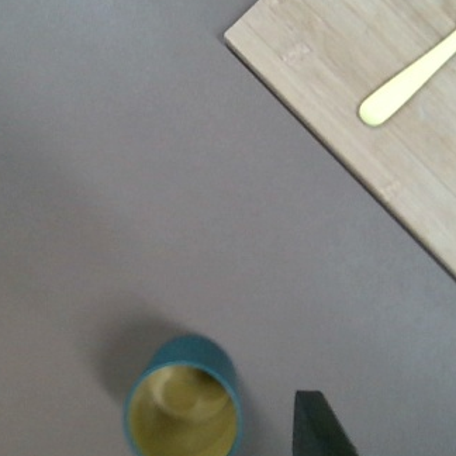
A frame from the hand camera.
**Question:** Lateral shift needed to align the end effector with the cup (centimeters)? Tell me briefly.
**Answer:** Approximately 2 cm to the right.

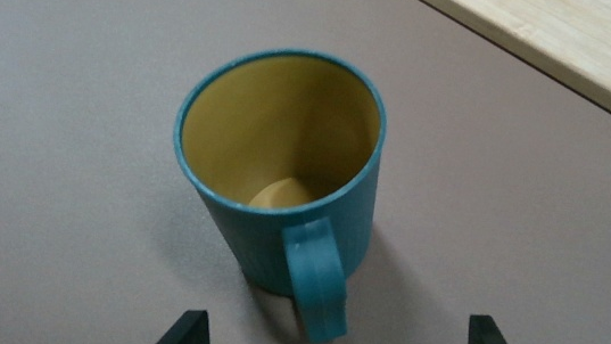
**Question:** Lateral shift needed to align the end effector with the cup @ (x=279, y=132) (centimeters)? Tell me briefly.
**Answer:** Approximately 4 cm to the left.

